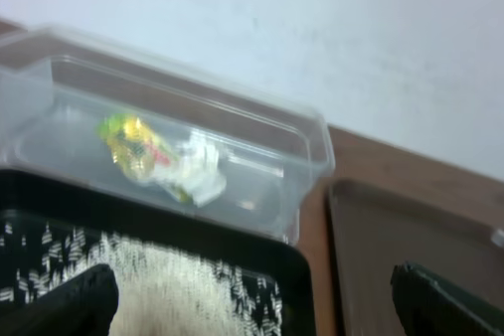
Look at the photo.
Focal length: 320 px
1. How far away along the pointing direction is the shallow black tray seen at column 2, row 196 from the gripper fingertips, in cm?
15.0 centimetres.
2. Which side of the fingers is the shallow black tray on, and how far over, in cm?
Left: 20.2 centimetres.
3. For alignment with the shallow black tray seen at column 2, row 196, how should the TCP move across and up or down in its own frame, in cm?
Left: 20.2 centimetres / down: 6.4 centimetres.
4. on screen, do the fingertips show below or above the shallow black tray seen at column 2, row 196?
Below.
